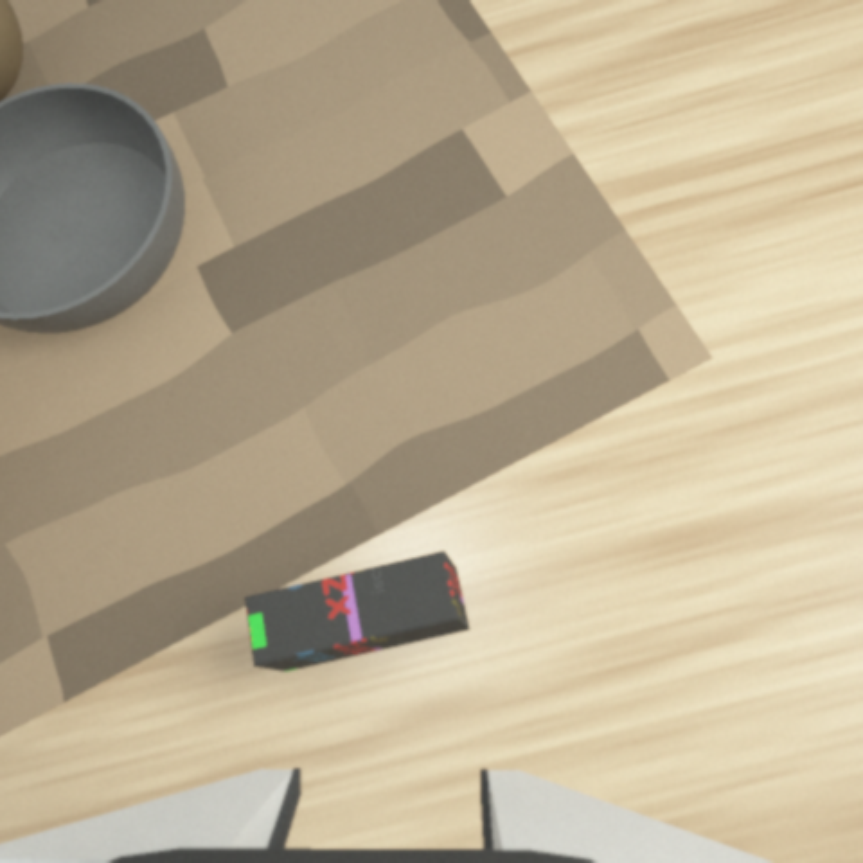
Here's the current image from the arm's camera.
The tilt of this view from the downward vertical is 19 degrees.
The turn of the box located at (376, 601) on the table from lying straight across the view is 12 degrees.
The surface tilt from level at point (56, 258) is 0 degrees.
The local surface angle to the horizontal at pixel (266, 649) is 1 degree.
